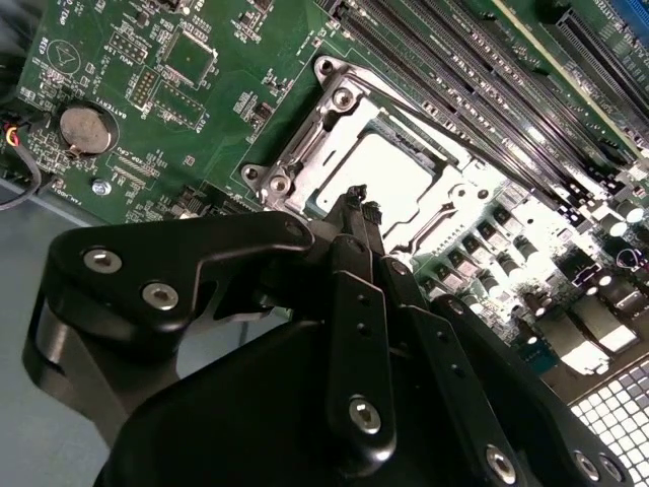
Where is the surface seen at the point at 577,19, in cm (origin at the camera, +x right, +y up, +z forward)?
(9.4, 8.2, 14.6)

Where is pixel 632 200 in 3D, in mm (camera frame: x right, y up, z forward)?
(153, 20, 197)

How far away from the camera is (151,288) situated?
0.237 ft

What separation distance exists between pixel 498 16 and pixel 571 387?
0.649 feet

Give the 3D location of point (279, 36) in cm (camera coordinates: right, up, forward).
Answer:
(-1.7, 7.9, 15.4)

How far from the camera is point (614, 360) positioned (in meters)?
0.213

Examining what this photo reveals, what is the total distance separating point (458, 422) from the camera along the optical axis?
0.069 m

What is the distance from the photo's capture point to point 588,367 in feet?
0.705

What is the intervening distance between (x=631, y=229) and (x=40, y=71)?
0.930 ft

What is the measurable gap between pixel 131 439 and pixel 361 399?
3.4 cm

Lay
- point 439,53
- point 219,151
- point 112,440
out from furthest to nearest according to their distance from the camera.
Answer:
point 219,151 > point 439,53 > point 112,440

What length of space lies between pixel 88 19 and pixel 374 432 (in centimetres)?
17.3

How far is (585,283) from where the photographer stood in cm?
21.4

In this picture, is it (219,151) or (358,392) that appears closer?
(358,392)

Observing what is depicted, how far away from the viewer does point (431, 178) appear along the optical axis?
7.06 inches

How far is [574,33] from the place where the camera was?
0.150m

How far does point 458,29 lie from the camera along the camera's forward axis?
153mm

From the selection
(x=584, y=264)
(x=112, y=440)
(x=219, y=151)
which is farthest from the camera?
(x=584, y=264)

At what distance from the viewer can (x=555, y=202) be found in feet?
0.624

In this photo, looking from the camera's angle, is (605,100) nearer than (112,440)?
No

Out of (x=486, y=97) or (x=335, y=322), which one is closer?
(x=335, y=322)

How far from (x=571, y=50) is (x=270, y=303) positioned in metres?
0.155

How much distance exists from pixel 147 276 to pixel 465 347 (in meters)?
0.080
